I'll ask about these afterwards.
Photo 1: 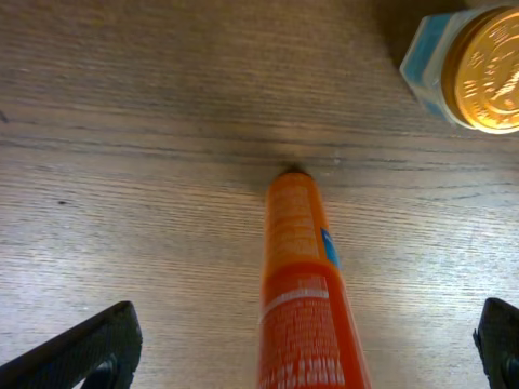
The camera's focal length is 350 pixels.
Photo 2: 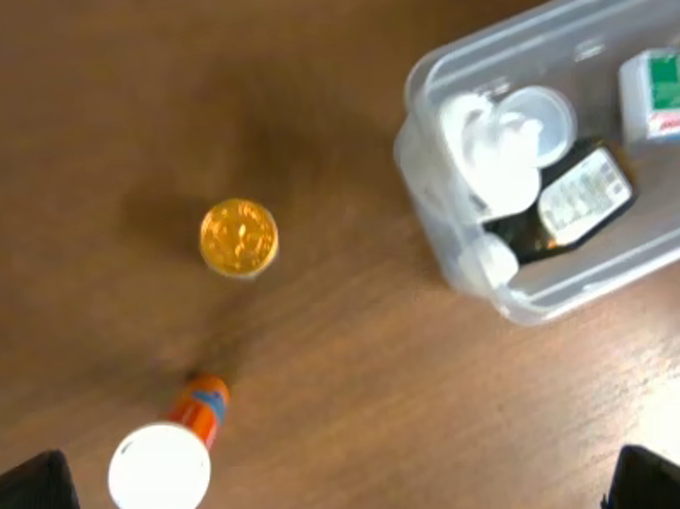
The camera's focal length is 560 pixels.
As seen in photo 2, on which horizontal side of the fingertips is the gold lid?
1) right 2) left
2) left
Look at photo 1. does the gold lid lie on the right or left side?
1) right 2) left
1) right
